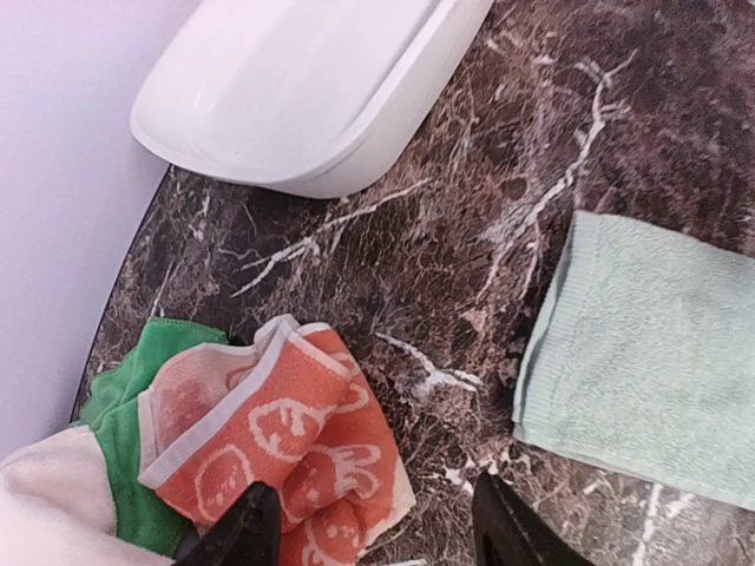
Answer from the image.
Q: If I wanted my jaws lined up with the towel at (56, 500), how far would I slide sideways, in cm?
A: From here, 19.0 cm left.
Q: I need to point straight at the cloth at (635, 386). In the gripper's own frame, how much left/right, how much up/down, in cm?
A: It's 12.8 cm right and 2.5 cm down in the gripper's frame.
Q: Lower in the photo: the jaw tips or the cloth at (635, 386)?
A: The jaw tips are lower in the photo.
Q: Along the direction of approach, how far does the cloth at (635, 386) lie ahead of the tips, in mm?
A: I'd say 68 mm.
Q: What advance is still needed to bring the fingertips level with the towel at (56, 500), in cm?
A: It's 3.8 cm.
